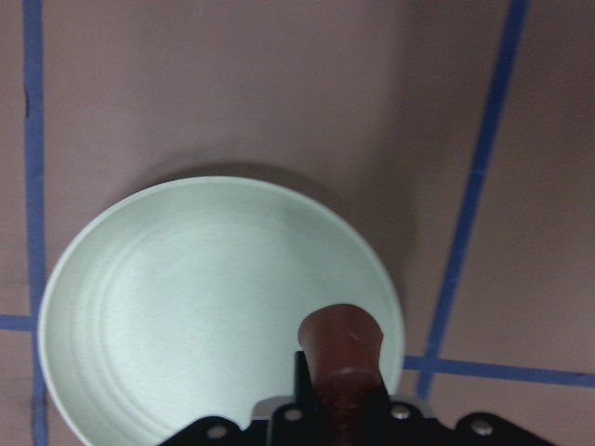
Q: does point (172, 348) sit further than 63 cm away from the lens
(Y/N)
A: N
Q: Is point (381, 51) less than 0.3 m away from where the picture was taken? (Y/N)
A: Y
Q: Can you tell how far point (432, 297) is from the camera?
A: I'd estimate 25.7 cm.
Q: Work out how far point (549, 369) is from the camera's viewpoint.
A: It's roughly 27.1 cm from the lens.
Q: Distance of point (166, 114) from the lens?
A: 22.8 cm from the camera.
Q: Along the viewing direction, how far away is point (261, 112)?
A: Somewhere near 22.9 cm.
